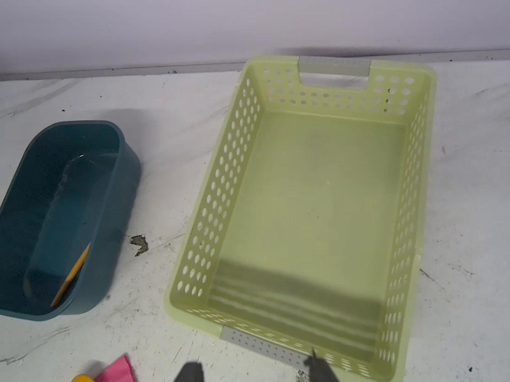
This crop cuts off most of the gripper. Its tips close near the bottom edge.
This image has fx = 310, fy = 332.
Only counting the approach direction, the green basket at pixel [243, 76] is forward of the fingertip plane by 33.0 centimeters.
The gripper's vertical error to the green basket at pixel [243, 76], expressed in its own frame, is 4.3 centimeters up.
